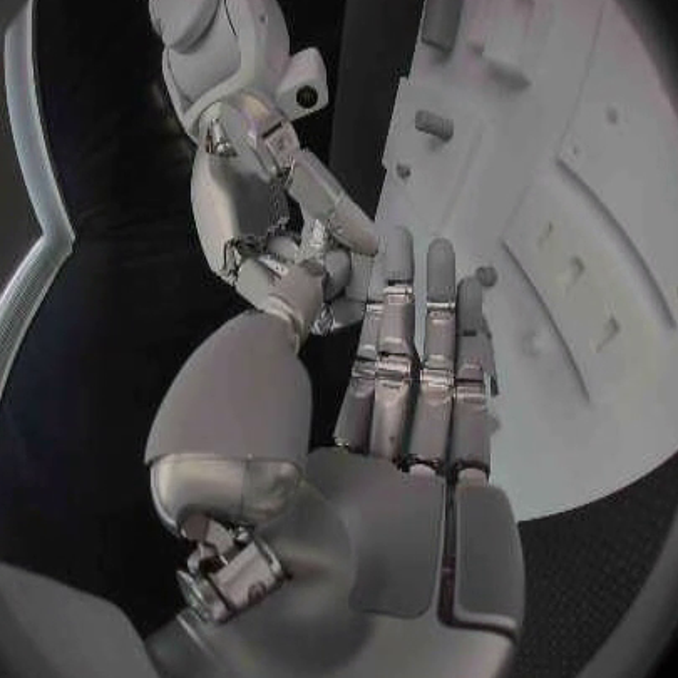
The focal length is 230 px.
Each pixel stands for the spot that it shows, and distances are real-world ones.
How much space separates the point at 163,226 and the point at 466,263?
59.12 inches

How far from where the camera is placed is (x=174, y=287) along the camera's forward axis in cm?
83.7

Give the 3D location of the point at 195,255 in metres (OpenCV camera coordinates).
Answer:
(-0.708, -0.323, 0.941)

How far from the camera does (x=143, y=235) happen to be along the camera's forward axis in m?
0.964

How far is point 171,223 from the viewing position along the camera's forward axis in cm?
104.4

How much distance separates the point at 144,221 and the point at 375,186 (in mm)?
1497

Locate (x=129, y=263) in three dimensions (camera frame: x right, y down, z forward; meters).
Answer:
(-1.106, -0.301, 0.850)

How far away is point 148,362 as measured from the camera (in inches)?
25.43

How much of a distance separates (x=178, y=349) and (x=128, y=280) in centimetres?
52.3

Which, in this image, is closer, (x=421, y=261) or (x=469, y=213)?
(x=469, y=213)

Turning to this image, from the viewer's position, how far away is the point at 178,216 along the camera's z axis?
1084mm

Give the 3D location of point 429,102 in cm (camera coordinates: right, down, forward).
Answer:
(9.8, -19.2, 17.3)

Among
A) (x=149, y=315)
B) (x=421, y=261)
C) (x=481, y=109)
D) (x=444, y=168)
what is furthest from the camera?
(x=149, y=315)

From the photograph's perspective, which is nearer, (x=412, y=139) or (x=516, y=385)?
(x=516, y=385)

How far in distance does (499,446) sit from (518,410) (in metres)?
0.034

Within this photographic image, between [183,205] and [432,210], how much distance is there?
5.100ft

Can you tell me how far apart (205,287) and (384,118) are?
886mm

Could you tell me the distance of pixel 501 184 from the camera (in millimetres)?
134

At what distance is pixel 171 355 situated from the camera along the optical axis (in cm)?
68.5

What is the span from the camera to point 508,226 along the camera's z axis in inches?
5.37

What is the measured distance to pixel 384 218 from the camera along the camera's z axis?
12.83 inches

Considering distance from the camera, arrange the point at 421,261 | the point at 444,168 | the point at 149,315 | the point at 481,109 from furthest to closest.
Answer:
the point at 149,315 > the point at 421,261 > the point at 444,168 > the point at 481,109

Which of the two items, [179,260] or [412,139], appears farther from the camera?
[179,260]
